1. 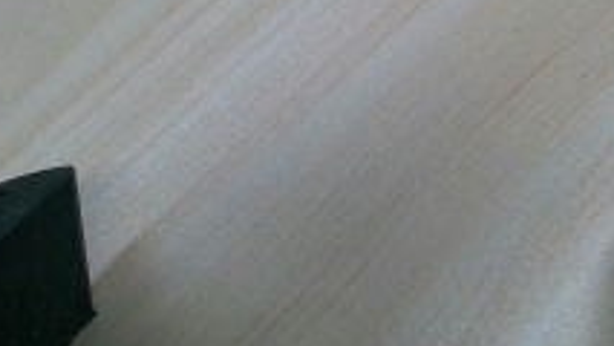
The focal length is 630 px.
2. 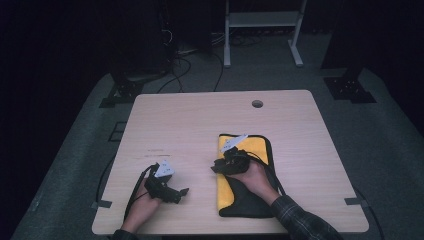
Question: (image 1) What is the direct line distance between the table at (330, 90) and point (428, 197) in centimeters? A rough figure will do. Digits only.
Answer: 3

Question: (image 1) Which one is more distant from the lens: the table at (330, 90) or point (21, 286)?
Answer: table at (330, 90)

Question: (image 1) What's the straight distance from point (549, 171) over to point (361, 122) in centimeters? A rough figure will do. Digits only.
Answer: 3

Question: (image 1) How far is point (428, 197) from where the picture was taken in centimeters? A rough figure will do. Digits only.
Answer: 11

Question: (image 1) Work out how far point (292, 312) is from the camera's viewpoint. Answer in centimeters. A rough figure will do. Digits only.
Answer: 10

